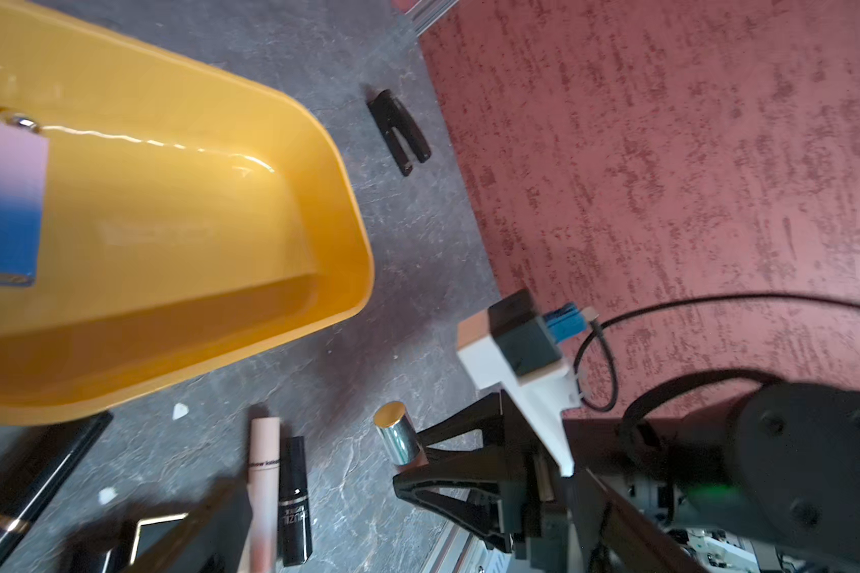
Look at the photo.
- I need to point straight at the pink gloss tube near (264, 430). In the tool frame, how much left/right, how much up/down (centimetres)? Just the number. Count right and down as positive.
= (-10.1, 9.2)
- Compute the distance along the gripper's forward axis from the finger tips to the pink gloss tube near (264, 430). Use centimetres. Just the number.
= 11.1
